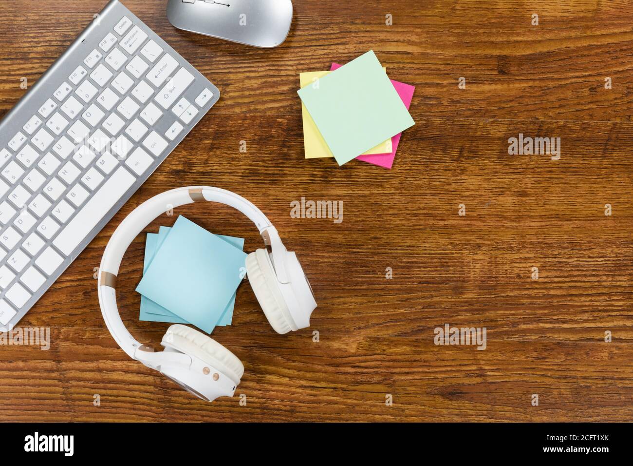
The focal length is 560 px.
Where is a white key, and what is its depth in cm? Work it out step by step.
Pixel: (94, 210)
Endpoints: (59, 249), (129, 172)
Size in the image = sqrt((129 - 59)**2 + (249 - 172)**2) = 104 px
Actual size ~ 9.1 cm
Distance from the camera = focal length * actual size / size in the image = 560 * 9.1 / 104 = 49.0 cm
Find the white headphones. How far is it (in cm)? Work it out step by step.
Pixel: (194, 344)
Endpoints: (105, 320), (304, 276)
Size in the image = sqrt((304 - 105)**2 + (320 - 276)**2) = 204 px
Actual size ~ 16.6 cm
Distance from the camera = focal length * actual size / size in the image = 560 * 16.6 / 204 = 45.6 cm
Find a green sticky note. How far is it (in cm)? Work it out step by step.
Pixel: (356, 107)
Endpoints: (306, 108), (405, 107)
Size in the image = sqrt((405 - 306)**2 + (108 - 107)**2) = 99 px
Actual size ~ 8.9 cm
Distance from the camera = focal length * actual size / size in the image = 560 * 8.9 / 99 = 50.3 cm
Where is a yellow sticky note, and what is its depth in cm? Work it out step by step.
Pixel: (313, 132)
Endpoints: (299, 74), (359, 155)
Size in the image = sqrt((359 - 299)**2 + (155 - 74)**2) = 101 px
Actual size ~ 9.1 cm
Distance from the camera = focal length * actual size / size in the image = 560 * 9.1 / 101 = 50.5 cm
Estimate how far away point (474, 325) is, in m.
0.504
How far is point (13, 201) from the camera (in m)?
0.482
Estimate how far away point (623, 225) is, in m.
0.508
